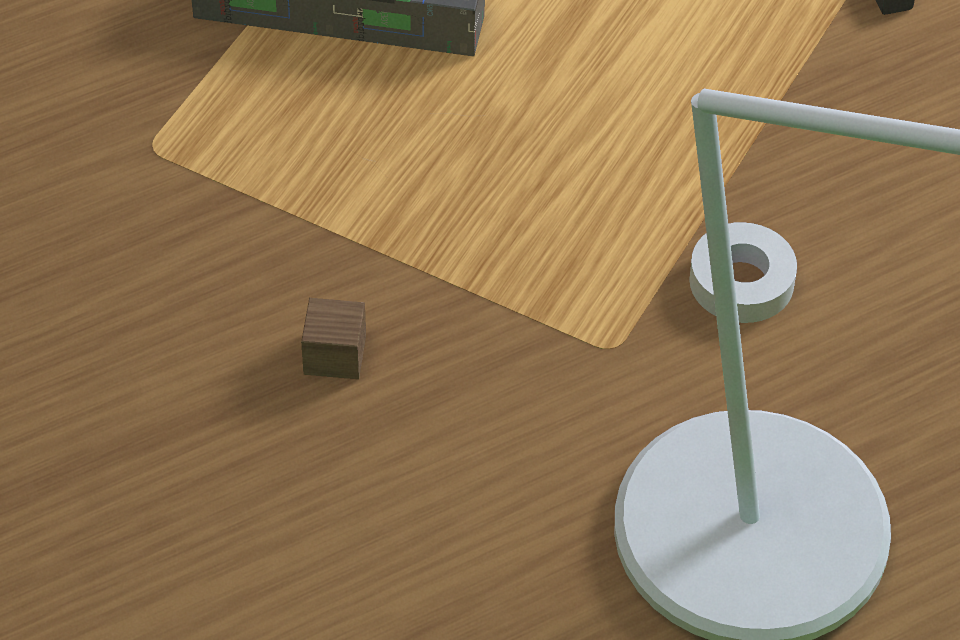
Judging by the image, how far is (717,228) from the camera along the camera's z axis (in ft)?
4.63

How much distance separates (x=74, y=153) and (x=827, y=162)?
1.637 ft

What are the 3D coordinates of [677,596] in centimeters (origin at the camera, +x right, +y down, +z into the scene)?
(11.4, 16.0, 156.4)

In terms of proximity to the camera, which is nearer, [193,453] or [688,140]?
[193,453]

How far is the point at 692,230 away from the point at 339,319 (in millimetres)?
249

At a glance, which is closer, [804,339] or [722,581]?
[722,581]

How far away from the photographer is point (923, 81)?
183.8 centimetres

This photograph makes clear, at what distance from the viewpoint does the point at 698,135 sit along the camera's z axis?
1363mm

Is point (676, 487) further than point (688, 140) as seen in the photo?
No

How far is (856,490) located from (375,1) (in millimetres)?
480

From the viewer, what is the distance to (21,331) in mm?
1700

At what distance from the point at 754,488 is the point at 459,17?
0.42m

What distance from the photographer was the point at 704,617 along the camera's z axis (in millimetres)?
1556

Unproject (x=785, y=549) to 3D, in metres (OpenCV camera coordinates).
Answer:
(0.179, 0.134, 1.584)

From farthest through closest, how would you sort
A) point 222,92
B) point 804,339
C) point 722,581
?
point 222,92 > point 804,339 > point 722,581

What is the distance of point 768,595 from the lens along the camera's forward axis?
156.5 cm

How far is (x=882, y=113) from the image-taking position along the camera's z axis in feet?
5.97

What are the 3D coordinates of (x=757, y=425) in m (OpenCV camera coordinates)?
(0.168, 0.064, 1.639)

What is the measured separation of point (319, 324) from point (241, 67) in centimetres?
25.7

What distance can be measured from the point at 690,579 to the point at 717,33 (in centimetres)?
45.6

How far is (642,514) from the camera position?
1.60m

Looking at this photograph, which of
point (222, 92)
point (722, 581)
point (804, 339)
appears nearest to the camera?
point (722, 581)

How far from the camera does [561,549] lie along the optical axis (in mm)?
1604
